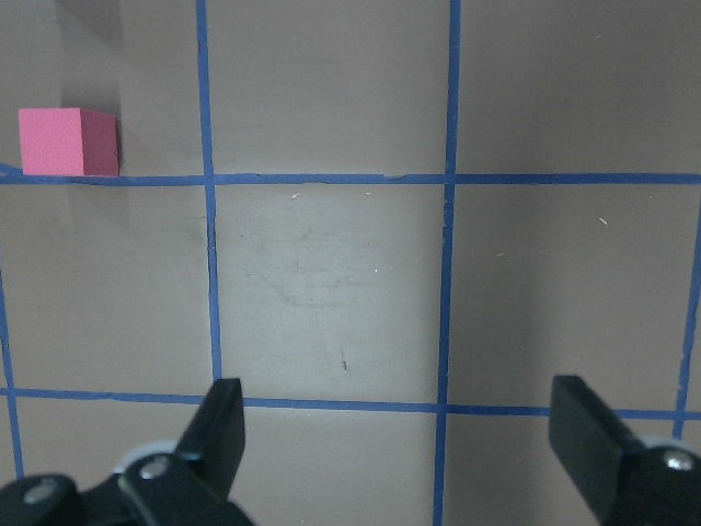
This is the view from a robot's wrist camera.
the pinkish-red block at (64,141) L-R distance from jaws: 28.6 centimeters to the left
the pinkish-red block at (64,141) vert. offset from the gripper axis, wrist cam: 8.2 centimeters up
remaining fingertip advance to the pinkish-red block at (64,141): 32.0 centimeters
